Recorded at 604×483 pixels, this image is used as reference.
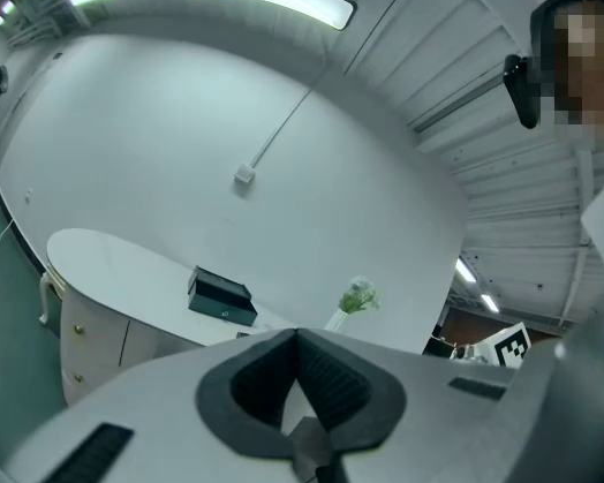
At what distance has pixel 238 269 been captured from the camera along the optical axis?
2.880ft

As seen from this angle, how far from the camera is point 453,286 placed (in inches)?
151.68

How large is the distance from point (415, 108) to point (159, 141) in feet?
6.279

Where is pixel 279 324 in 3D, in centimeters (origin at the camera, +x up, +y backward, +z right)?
(-38.7, -75.3, -10.3)

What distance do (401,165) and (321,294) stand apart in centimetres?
117.3

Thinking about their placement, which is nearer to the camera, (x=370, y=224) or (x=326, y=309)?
(x=326, y=309)

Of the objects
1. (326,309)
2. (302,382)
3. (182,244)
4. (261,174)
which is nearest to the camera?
(302,382)

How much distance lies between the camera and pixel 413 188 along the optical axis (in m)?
1.256

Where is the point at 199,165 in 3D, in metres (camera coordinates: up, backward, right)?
(0.426, -0.831, -0.559)

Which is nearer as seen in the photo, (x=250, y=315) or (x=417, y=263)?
(x=250, y=315)

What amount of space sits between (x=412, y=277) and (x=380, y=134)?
1.144 m

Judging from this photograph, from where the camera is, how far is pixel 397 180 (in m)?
1.206

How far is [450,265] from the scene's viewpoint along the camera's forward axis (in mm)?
1393

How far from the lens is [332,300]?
1.024 metres

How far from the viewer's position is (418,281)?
4.093 feet

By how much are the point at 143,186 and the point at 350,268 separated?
1324 millimetres

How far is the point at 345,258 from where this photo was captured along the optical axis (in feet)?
3.465

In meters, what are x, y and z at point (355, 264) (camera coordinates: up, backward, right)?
(-0.146, -1.076, 0.341)

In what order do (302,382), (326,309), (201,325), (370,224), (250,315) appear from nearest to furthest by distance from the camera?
(302,382) < (201,325) < (250,315) < (326,309) < (370,224)

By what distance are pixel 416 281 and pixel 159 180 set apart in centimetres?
188.8

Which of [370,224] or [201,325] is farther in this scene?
[370,224]

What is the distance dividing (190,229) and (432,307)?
194.8 centimetres

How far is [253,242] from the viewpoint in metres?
0.906
